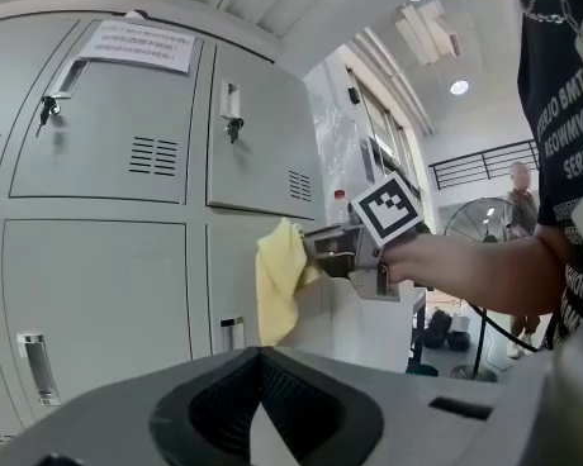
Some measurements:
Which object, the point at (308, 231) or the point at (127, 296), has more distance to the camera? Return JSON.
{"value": "point at (308, 231)"}

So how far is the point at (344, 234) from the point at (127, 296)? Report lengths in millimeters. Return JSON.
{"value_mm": 296}

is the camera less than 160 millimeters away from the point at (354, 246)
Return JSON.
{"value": false}

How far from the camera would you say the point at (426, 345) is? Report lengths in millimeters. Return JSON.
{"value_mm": 1736}

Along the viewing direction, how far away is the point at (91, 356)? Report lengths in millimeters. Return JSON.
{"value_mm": 131}

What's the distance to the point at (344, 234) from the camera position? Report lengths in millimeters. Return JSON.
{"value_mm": 251}

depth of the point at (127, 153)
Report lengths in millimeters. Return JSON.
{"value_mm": 207}

